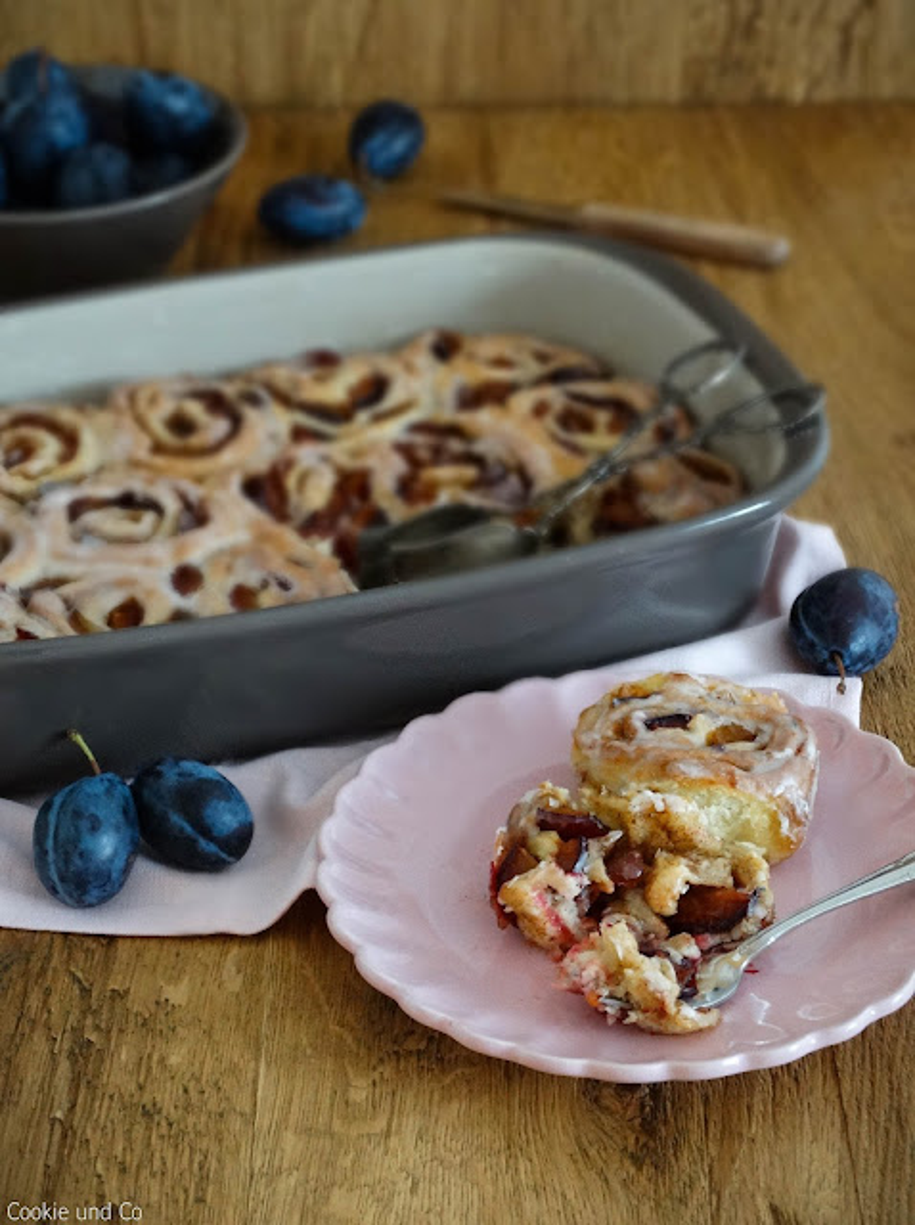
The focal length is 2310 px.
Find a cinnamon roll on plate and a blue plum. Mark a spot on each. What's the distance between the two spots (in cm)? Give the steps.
Cinnamon roll on plate: at (659, 843), depth: about 71.9 cm
Blue plum: at (87, 841), depth: about 73.1 cm
Offset in the image plane: about 18.0 cm
Depth offset = 73.1 - 71.9 = 1.2 cm
Total distance = sqrt(offset in the image plane^2 + depth offset^2) = sqrt(18.0^2 + 1.2^2) = 18.0 cm
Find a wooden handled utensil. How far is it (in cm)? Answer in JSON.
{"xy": [638, 226], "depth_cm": 113.7}
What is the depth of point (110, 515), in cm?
90.9
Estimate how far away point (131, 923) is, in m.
0.74
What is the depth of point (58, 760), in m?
0.78
